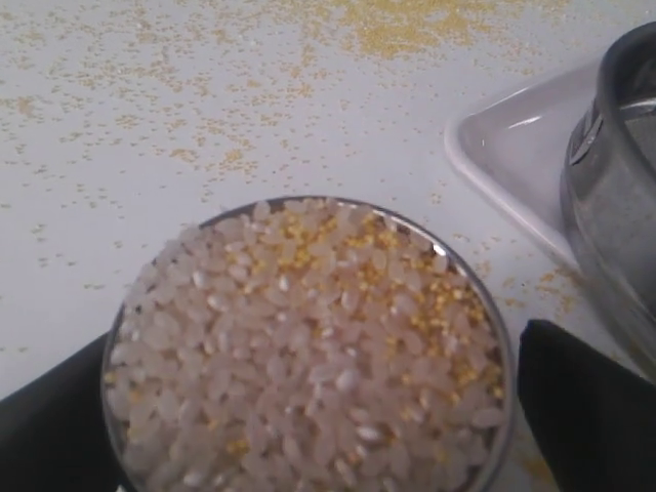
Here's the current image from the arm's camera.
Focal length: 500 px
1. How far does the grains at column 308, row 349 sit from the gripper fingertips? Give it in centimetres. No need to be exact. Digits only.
4
